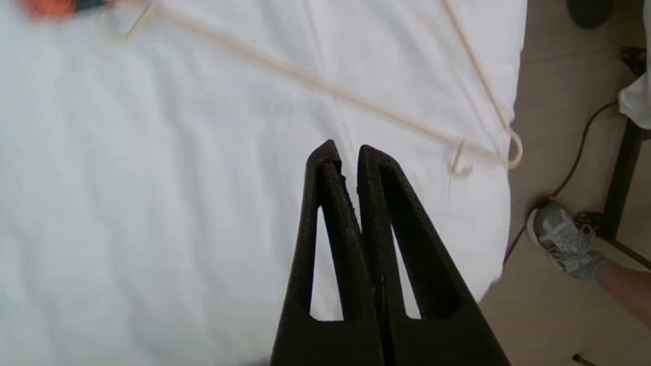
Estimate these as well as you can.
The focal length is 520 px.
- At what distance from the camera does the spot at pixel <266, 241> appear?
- 43.1 centimeters
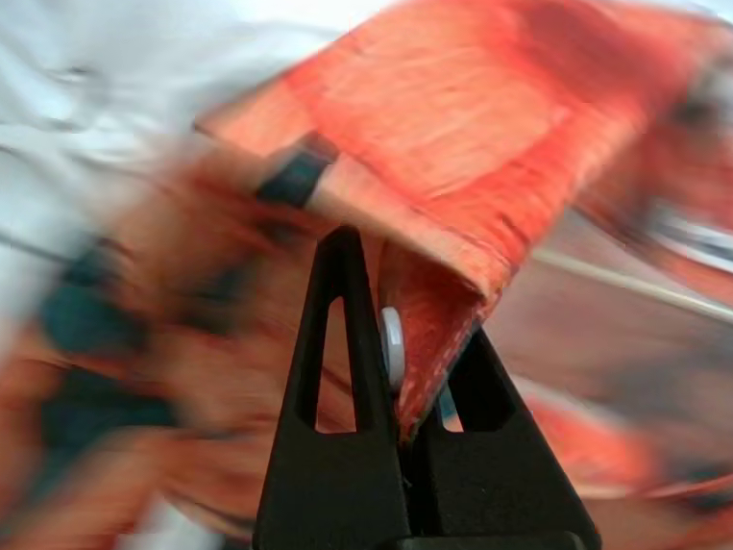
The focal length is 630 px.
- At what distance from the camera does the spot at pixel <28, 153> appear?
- 70.7 centimeters
